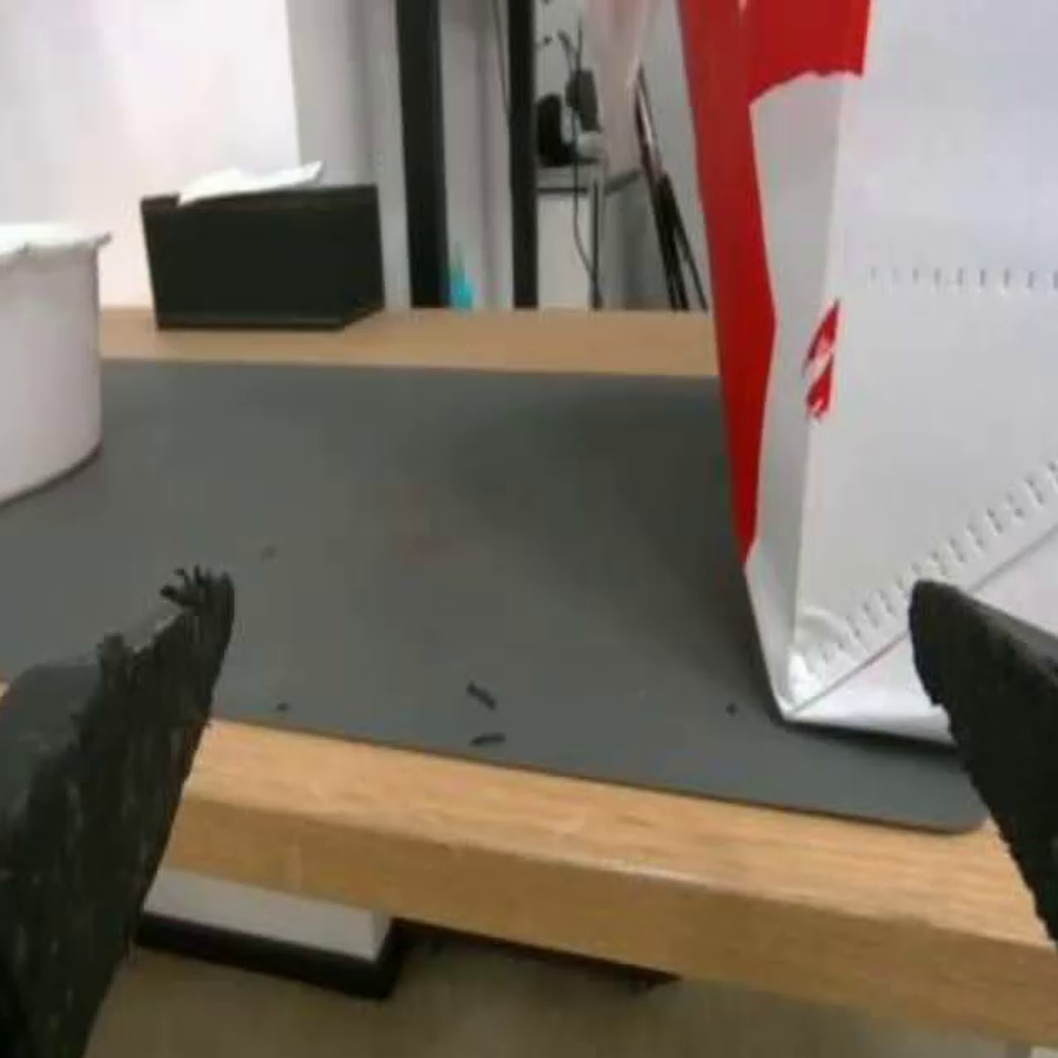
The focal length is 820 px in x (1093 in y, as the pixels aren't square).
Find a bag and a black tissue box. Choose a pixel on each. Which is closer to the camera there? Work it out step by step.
Bag: at (1005, 228), depth ≈ 19.6 cm
Black tissue box: at (290, 256), depth ≈ 76.8 cm
Comparison: 19.6 < 76.8
Closer to the camera: bag
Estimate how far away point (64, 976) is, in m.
0.089
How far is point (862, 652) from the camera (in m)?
0.231
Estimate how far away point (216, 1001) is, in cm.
127.8
